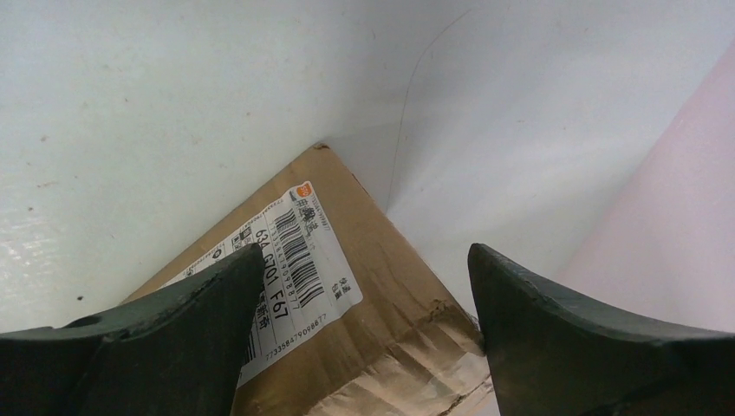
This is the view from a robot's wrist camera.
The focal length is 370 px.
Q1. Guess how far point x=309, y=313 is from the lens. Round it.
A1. 0.13 m.

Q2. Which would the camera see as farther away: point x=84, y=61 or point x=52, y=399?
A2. Point x=84, y=61.

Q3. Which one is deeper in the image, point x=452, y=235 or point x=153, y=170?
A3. Point x=452, y=235.

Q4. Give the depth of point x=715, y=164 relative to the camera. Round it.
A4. 0.41 m.

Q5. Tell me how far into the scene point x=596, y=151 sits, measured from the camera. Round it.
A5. 0.37 m.

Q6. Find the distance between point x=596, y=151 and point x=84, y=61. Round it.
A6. 0.41 m.

